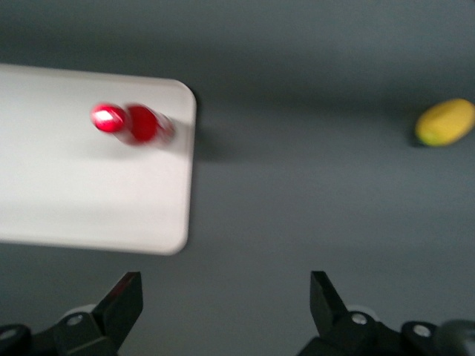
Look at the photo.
Sideways, where's the bottle at (133, 122) compared to the fingertips?
[A] 0.105 m left [B] 0.105 m right
A
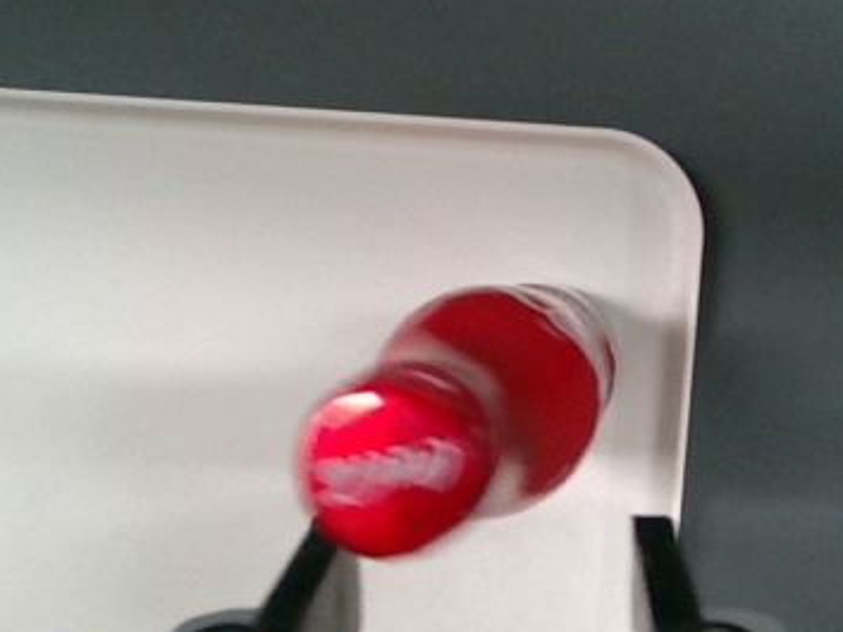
Sideways, where's the tray at (51, 316) compared to the fingertips?
[A] 0.166 m left [B] 0.166 m right
A
